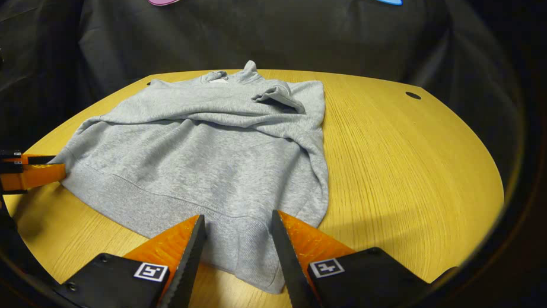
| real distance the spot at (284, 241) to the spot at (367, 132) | 0.246 m |
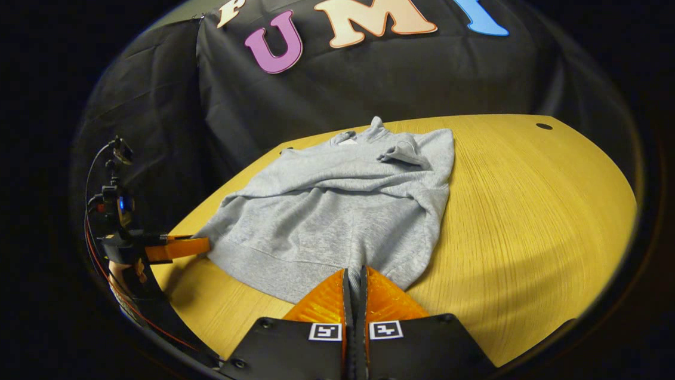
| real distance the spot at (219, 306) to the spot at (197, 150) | 0.955 m |
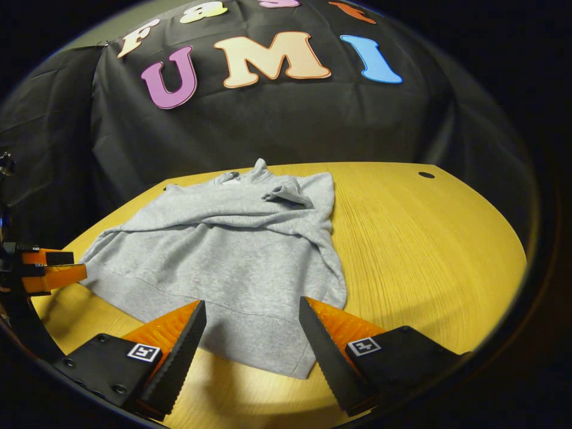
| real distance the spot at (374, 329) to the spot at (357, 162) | 0.631 m |
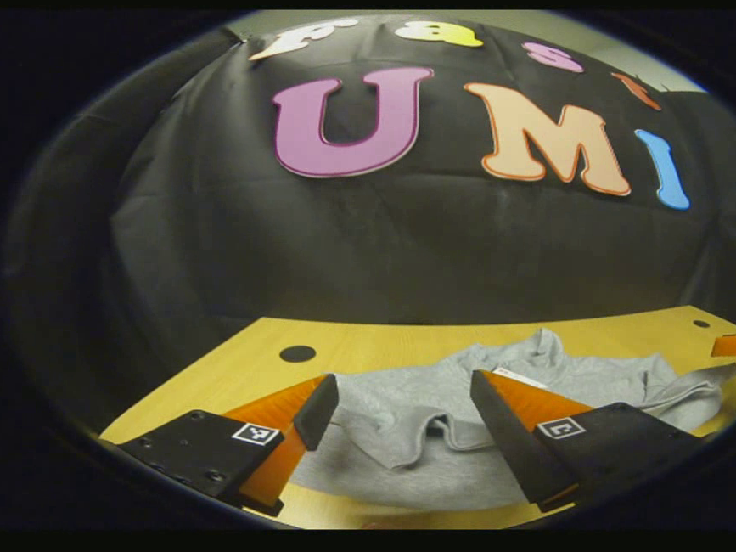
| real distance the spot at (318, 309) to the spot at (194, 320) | 0.301 m |
